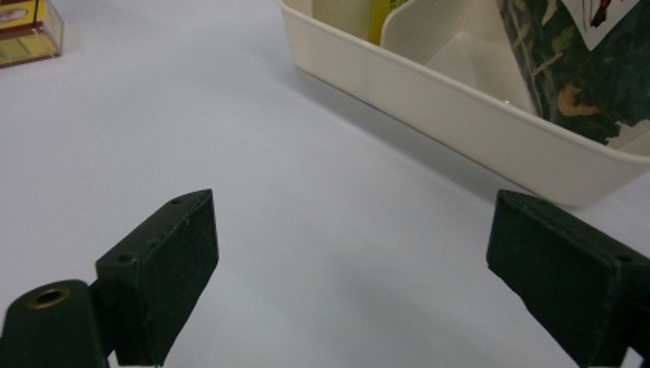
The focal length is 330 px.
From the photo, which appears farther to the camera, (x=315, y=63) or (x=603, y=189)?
(x=315, y=63)

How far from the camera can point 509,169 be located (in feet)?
0.565

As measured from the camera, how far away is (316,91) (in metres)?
0.233

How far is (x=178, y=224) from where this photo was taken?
0.074 metres

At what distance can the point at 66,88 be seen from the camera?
0.238 metres

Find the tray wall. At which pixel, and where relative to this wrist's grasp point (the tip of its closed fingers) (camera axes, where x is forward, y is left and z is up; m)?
(460, 108), offset (0.053, -0.060, 0.047)

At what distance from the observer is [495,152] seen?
6.71 inches

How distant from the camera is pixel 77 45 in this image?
271mm

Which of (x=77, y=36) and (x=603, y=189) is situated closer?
(x=603, y=189)

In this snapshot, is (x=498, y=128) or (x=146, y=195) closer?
(x=498, y=128)

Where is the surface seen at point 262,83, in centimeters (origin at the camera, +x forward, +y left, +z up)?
(23.8, 4.3, 7.3)

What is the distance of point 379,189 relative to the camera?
7.23 inches

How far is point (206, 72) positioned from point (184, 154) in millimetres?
80

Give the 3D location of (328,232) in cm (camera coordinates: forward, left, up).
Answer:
(16.8, -0.3, -2.4)

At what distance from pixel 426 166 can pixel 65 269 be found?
19.3 centimetres

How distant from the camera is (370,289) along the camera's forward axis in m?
0.151

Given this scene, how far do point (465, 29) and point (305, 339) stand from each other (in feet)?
0.840

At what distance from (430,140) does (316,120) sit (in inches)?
2.85
